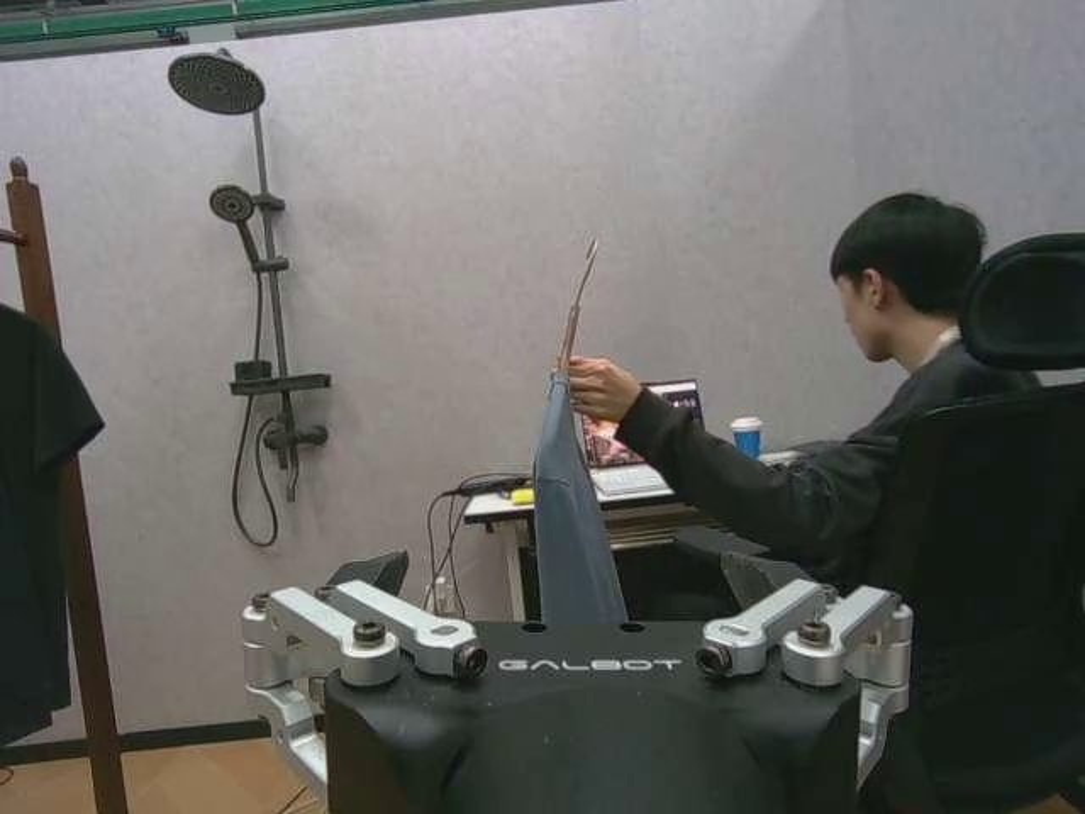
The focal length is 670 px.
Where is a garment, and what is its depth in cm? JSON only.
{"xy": [51, 419], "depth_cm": 104.2}
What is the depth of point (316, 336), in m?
2.06
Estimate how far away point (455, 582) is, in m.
2.07
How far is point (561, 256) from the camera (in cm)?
205.4
